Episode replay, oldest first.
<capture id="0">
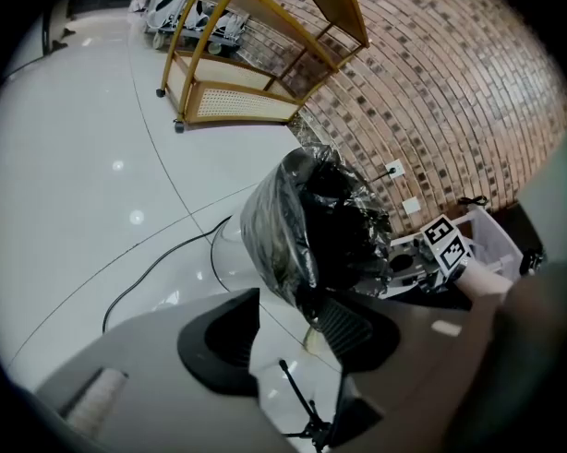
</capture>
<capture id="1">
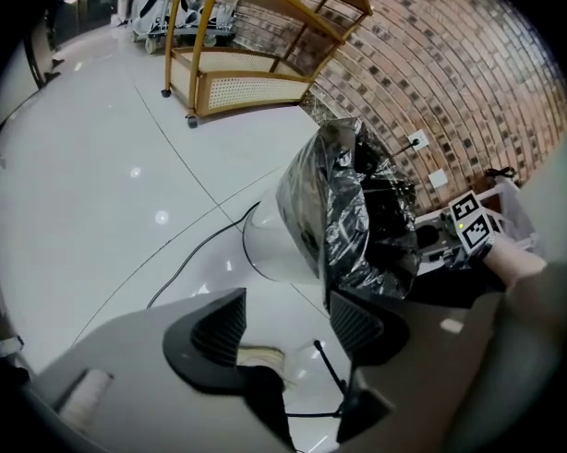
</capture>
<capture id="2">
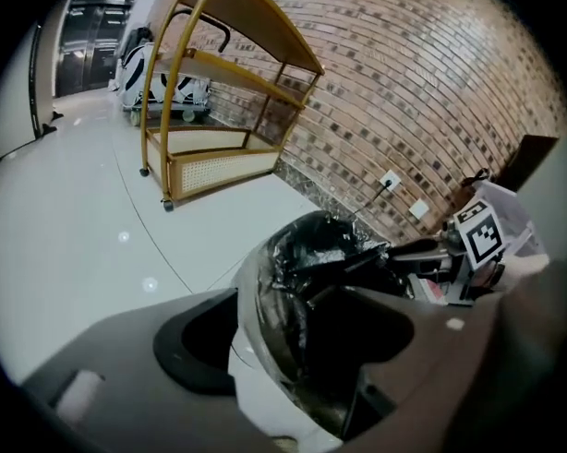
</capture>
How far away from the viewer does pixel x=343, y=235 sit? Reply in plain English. 22.5 cm from the camera.
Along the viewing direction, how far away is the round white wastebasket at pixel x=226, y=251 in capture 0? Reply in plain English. Estimated at 36.2 cm.
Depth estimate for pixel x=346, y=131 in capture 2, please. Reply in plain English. Maybe 61.4 cm.
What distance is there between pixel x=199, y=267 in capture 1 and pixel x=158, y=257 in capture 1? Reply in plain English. 10.1 cm or so.
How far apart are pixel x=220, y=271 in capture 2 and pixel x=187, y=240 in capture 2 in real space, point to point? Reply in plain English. That's roughly 14.0 cm.
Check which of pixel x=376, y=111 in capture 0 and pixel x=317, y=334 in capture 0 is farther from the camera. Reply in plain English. It would be pixel x=376, y=111 in capture 0.
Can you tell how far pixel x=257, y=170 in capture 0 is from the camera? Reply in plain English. Roughly 52.3 cm from the viewpoint.
